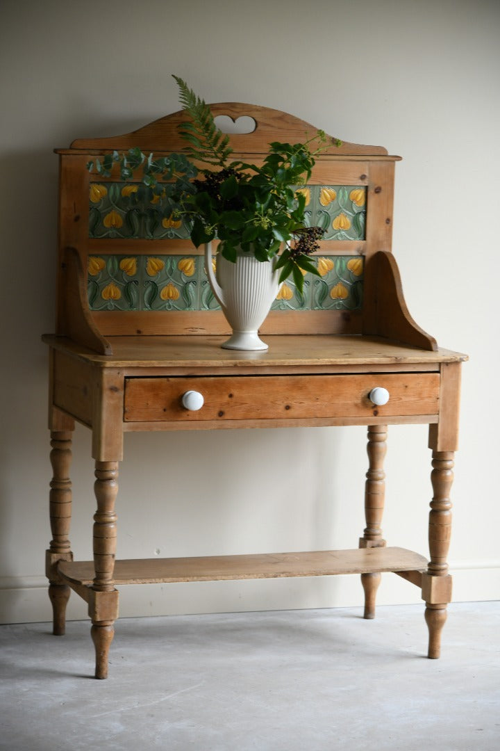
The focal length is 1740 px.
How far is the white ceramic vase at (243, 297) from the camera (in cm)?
484.4
